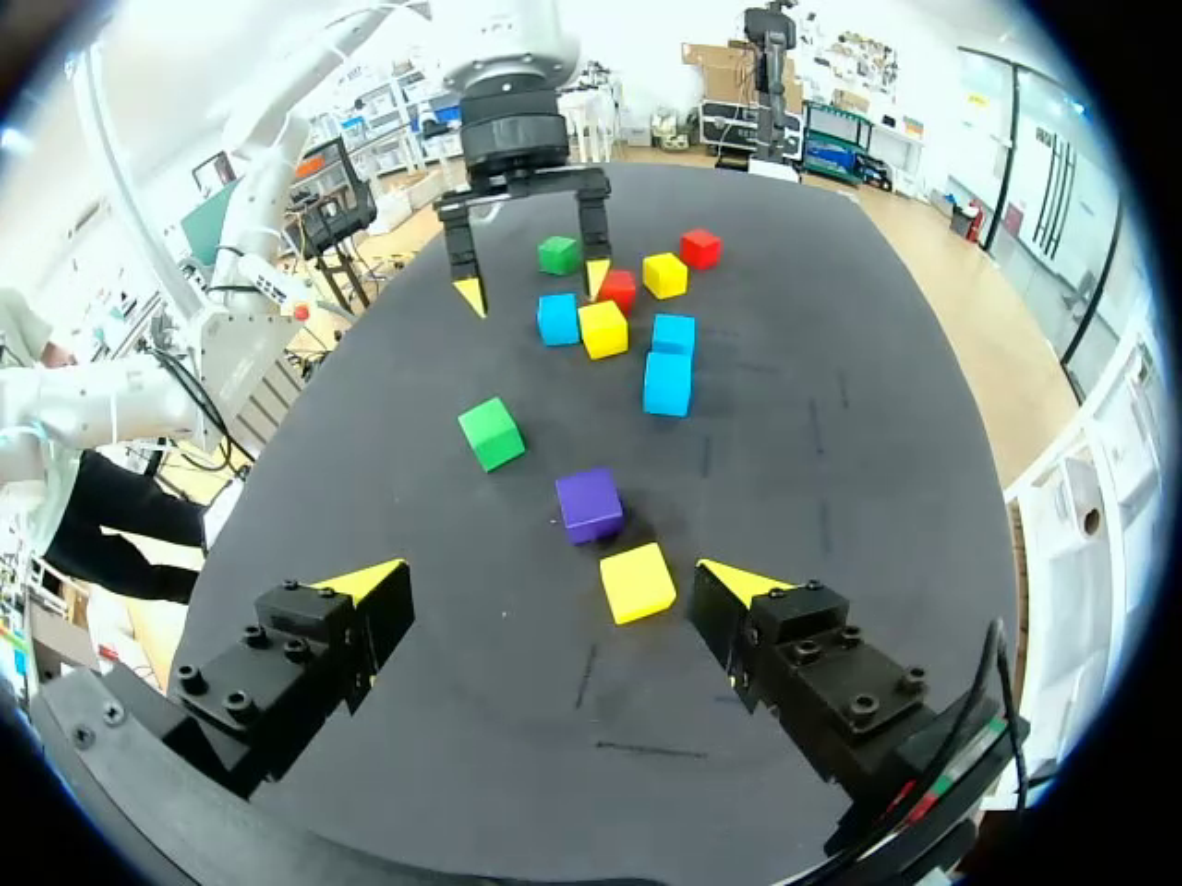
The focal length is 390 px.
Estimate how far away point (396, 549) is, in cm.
22.8
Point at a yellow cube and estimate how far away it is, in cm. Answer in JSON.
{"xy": [638, 582], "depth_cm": 17.1}
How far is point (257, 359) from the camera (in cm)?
47.2
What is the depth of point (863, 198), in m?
2.319
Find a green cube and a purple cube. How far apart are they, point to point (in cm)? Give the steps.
Green cube: pixel (494, 434), depth ≈ 23.4 cm
Purple cube: pixel (588, 504), depth ≈ 19.9 cm
Offset across the image ≈ 6.6 cm
Depth offset = 23.4 - 19.9 = 3.5 cm
Total distance = sqrt(offset across the image^2 + depth offset^2) = sqrt(6.6^2 + 3.5^2) = 7.5 cm
